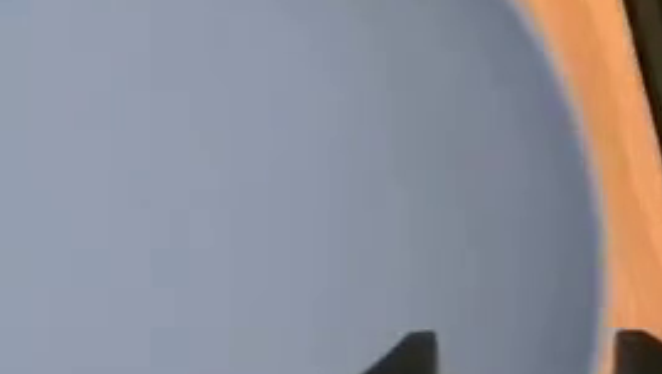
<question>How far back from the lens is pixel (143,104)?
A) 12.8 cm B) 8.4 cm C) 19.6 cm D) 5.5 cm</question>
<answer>C) 19.6 cm</answer>
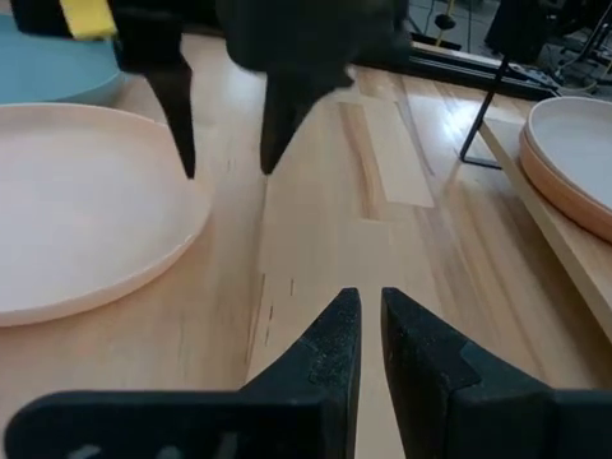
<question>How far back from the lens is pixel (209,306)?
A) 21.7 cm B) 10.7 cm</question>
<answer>A) 21.7 cm</answer>
